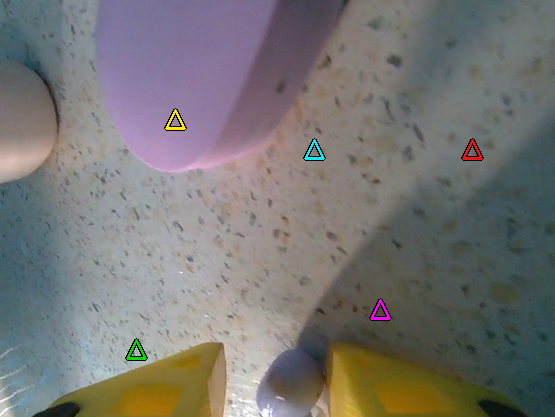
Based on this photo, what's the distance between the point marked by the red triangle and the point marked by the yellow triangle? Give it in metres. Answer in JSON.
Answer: {"answer_m": 0.052}
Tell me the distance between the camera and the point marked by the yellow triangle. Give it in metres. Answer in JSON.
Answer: {"answer_m": 0.070}
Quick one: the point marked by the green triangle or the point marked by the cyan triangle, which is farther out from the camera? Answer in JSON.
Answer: {"answer": "point marked by the green triangle"}
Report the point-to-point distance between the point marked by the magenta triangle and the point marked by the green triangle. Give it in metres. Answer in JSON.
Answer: {"answer_m": 0.117}
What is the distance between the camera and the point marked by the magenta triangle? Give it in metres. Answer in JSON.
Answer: {"answer_m": 0.083}
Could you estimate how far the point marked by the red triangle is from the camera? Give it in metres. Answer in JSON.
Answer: {"answer_m": 0.065}
